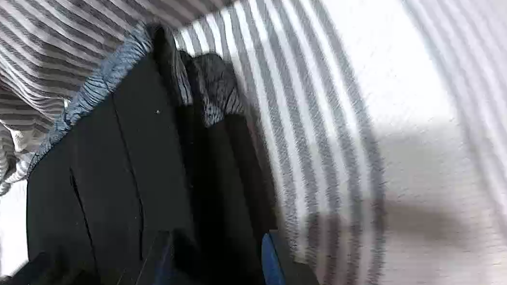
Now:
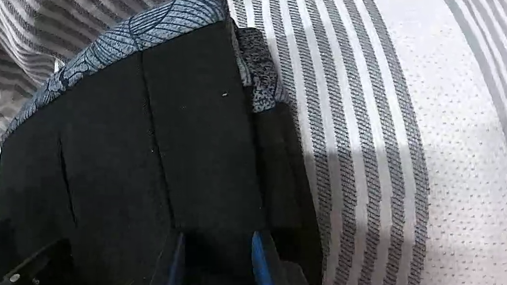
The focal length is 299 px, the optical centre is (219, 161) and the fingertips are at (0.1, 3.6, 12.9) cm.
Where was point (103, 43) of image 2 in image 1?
[88, 89]
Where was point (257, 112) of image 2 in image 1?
[208, 127]
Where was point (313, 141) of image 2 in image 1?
[276, 141]
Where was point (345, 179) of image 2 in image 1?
[306, 172]
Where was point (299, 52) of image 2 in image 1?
[259, 62]
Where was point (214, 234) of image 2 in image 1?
[189, 234]
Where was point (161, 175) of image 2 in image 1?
[136, 190]
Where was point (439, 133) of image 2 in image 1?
[389, 114]
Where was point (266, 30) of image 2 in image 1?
[230, 48]
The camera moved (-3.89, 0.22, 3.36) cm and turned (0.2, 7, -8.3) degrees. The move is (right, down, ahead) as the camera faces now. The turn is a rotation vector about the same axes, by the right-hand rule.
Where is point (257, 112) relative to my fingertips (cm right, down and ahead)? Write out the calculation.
Same point in image 1: (208, 127)
Lens distortion: small
With the camera's turn undone = (208, 127) rotated by (-0.2, -7, 8.3) degrees = (176, 124)
Disparity in x = 176 - 257 = -81 px
Pixels from centre = 176 - 219 = -43 px
Depth = (focal length * move right - pixels from centre * move ahead) / disparity = (299 * (-3.89) - (-43) * 3.36) / (-81) = (-1163.11 - (-144.48)) / (-81) = -1018.63 / (-81) = 12.6 cm
Right of the camera = (x - centre x) * depth / focal length = (257 - 219) * 12.6 / 299 = 1.6 cm
Down from the camera = (y - centre y) * depth / focal length = (112 - 161) * 12.6 / 299 = -2.1 cm
Offset = (right, down, depth) - fingertips = (1.6, -2.1, 12.6) - (0.1, 3.6, 12.9) = (1.5, -5.7, -0.3) cm
Between the fingers? no
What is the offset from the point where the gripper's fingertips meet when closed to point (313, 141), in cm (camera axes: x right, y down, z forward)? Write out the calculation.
Same point in image 1: (276, 141)
Lens distortion: small
With the camera's turn undone = (276, 141) rotated by (-0.2, -7, 8.3) degrees = (241, 148)
Disparity in x = 241 - 313 = -72 px
Pixels from centre = 241 - 219 = 22 px
Depth = (focal length * move right - pixels from centre * move ahead) / disparity = (299 * (-3.89) - 22 * 3.36) / (-72) = (-1163.11 - 73.92) / (-72) = -1237.03 / (-72) = 17.2 cm
Right of the camera ≈ 5.6 cm
Down from the camera ≈ -1.2 cm
Offset = (right, down, depth) - fingertips = (5.6, -1.2, 17.2) - (0.1, 3.6, 12.9) = (5.5, -4.8, 4.3) cm
Between the fingers? no
